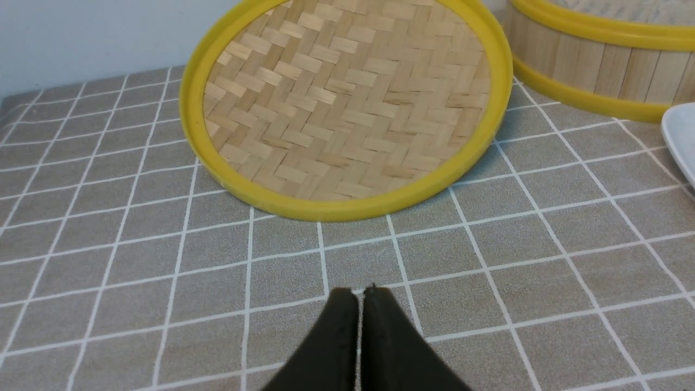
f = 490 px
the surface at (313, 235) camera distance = 13.0 inches
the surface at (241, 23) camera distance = 17.5 inches
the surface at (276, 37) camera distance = 17.4 inches
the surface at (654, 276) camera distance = 11.0 inches
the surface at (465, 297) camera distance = 11.1 inches
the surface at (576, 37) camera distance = 14.8 inches
